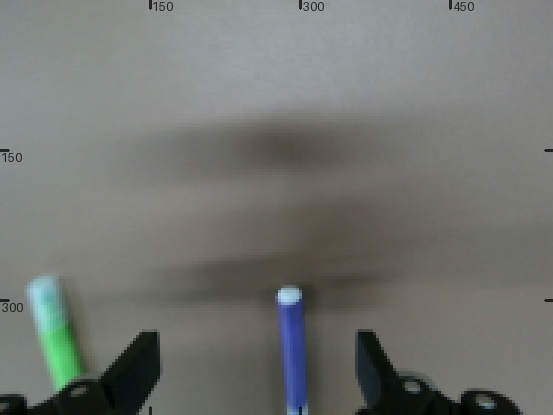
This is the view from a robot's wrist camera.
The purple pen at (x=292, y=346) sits 213 mm from the camera.
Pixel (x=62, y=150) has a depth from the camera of 186 mm.
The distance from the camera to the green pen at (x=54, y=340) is 225 mm.
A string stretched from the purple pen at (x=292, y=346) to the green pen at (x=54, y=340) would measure 161 mm.
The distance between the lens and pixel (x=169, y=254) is 207 mm.
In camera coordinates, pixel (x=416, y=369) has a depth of 228 mm.
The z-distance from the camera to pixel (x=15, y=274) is 217 mm.
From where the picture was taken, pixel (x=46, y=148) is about 186 mm away.
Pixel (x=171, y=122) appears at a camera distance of 178 mm.
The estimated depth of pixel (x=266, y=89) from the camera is 169 mm.
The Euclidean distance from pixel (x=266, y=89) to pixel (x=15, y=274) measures 201 mm.
